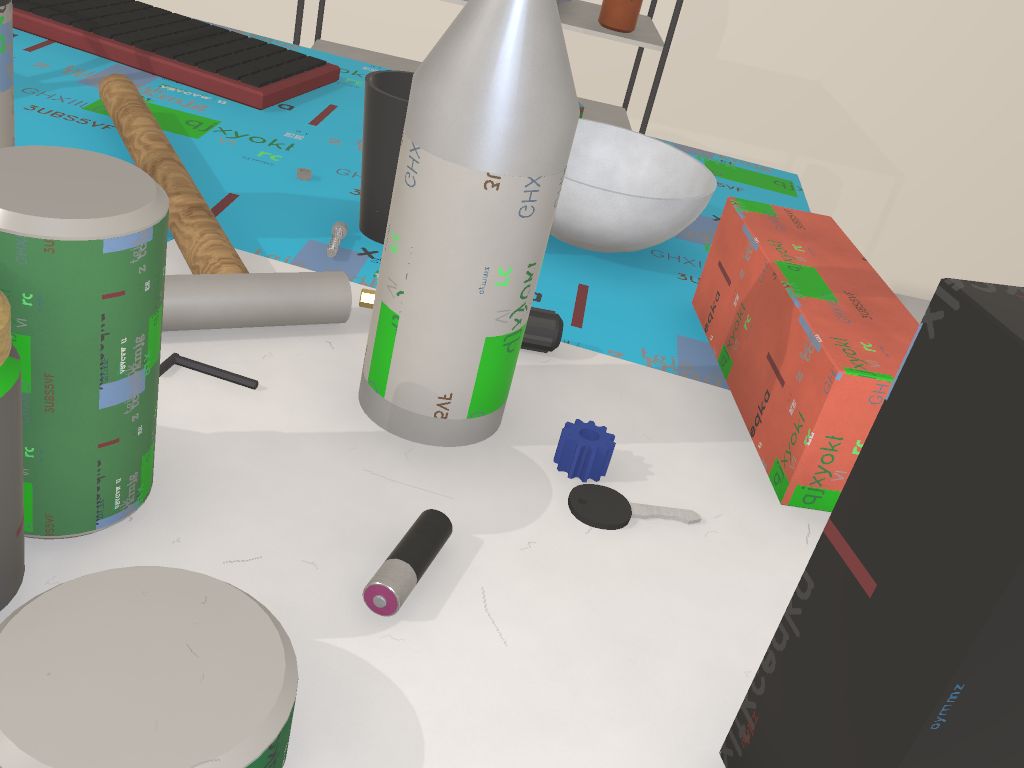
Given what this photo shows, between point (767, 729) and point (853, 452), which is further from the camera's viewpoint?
point (853, 452)

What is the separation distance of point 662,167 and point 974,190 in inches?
101.87

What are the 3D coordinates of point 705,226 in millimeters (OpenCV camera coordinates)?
(148, -120, 803)

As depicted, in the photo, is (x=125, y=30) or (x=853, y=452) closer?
(x=853, y=452)

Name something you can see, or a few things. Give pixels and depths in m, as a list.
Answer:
- bowl [631, 174]: 0.776 m
- key [618, 509]: 0.452 m

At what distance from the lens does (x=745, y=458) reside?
51.8 cm

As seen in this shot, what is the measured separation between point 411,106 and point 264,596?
195 millimetres

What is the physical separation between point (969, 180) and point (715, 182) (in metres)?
2.609

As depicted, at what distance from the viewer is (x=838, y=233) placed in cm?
61.4

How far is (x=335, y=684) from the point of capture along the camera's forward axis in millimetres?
340

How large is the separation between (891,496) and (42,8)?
820 mm

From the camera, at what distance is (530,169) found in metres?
0.408

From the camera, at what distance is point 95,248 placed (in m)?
0.314

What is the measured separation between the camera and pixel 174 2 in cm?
276.3

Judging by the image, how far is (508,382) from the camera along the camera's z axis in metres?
0.475

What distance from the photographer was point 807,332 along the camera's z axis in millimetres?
489

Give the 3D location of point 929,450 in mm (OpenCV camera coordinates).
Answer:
(104, 17, 262)

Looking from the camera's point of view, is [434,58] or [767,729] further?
[434,58]
